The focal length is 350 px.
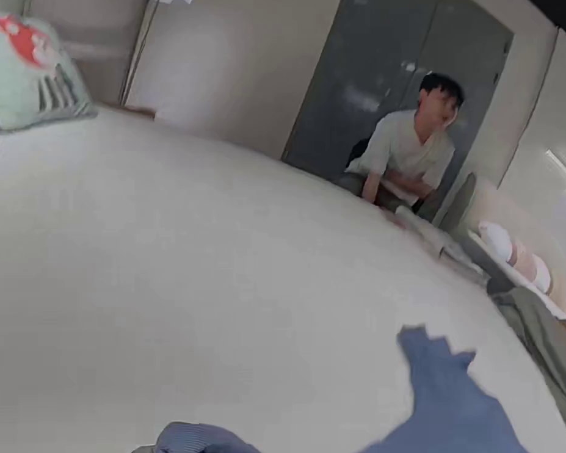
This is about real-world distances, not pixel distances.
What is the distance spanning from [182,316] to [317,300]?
215mm

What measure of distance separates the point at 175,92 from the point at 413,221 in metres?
2.135

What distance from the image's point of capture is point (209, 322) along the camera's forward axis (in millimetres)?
343

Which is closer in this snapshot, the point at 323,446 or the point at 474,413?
the point at 323,446

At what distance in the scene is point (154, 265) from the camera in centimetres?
38.7

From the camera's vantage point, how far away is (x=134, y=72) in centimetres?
251.8

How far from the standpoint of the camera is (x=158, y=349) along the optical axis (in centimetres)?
27.7

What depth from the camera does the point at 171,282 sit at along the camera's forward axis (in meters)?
0.374

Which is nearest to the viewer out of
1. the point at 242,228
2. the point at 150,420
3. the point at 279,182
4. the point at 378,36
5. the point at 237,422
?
the point at 150,420

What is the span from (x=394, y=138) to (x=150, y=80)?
1.930 meters

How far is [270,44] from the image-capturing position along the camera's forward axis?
2520 millimetres

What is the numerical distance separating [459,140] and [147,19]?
265.3 cm

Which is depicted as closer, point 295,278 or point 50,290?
point 50,290

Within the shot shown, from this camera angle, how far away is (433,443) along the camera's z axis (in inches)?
12.31

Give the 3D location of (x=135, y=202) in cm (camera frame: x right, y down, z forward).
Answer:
(-23.2, -4.5, 52.5)

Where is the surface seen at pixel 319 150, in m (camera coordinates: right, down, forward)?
(0.314, -0.618, 2.848)

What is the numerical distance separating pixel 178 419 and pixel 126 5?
2632mm

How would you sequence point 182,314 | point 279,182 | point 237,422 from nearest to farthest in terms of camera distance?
point 237,422 < point 182,314 < point 279,182

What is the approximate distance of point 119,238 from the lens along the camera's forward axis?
411 mm

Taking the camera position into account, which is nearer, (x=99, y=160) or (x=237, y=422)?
(x=237, y=422)

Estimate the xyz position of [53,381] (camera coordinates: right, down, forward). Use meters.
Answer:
(-0.167, 0.112, 0.197)

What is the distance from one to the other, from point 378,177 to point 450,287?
2.782 feet

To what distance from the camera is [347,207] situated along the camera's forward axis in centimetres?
109.0
